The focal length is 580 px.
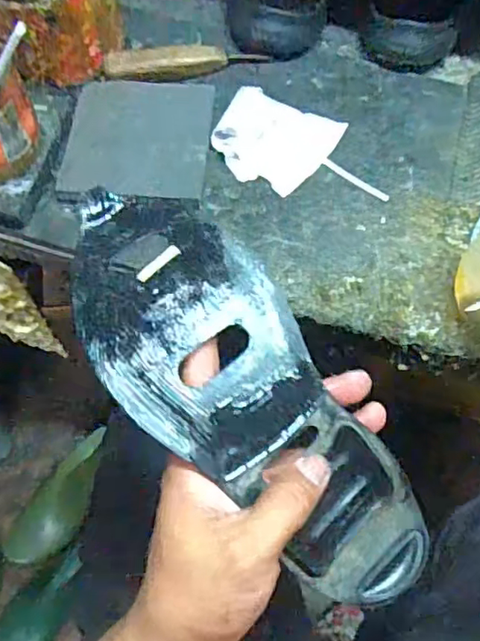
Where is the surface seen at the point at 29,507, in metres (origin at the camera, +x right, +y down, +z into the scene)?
(-0.365, 0.327, 0.991)

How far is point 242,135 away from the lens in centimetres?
51.6

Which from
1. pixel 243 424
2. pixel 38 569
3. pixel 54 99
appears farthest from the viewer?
pixel 38 569

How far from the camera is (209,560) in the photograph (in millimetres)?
248

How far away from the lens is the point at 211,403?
26.9 centimetres

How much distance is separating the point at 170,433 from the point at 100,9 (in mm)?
399

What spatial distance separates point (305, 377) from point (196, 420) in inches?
2.29

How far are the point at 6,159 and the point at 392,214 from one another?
308 millimetres

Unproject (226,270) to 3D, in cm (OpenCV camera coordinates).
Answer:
(-0.6, -2.3, 29.0)

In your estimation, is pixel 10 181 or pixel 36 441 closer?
pixel 10 181

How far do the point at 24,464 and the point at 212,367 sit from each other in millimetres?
826

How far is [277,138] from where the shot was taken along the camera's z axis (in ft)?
1.69

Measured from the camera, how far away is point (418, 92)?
0.53m

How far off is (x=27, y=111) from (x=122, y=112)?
2.96 inches

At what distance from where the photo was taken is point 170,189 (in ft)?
1.63

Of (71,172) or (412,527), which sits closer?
(412,527)

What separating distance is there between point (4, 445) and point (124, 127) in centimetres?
67.6

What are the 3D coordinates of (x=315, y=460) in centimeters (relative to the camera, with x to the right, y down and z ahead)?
(3.8, 7.0, 28.1)

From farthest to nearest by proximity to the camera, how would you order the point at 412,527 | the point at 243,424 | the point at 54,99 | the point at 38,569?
1. the point at 38,569
2. the point at 54,99
3. the point at 412,527
4. the point at 243,424

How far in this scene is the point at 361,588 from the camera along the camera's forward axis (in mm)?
309

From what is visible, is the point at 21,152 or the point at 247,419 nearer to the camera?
the point at 247,419

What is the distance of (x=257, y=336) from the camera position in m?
0.28

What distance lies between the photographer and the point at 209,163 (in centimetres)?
50.9
